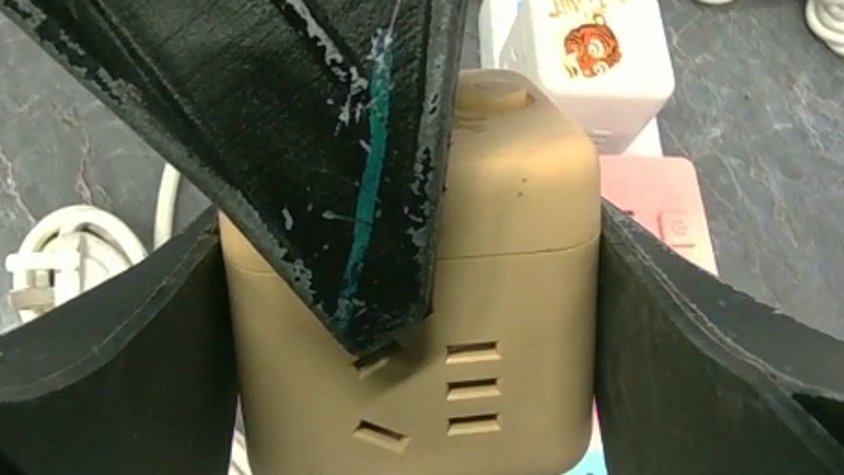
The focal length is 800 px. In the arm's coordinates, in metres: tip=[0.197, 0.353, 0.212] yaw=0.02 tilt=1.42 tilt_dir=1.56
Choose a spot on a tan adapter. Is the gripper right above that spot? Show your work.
Tan adapter: at (460, 410)
Spot straight below the gripper: (420, 213)
Error right in the image ≈ 0.004 m
Error up in the image ≈ -0.037 m
Image right, in the arm's axes = (cos(yaw), sin(yaw)) = (cos(0.02), sin(0.02)) = (1.000, 0.020)
Image up, in the arm's axes = (-sin(yaw), cos(yaw)) = (-0.020, 1.000)
Move = error right × image right + error up × image up = 0.004 × (1.000, 0.020) + (-0.037) × (-0.020, 1.000) = (0.005, -0.037) m
Target = tip + move = (0.197, 0.353) + (0.005, -0.037) = (0.202, 0.316) m
Distance to move = √(0.005² + (-0.037)²) = 0.037 m
Lined up (within 0.02 m)? 0.037 ≥ 0.02, so no
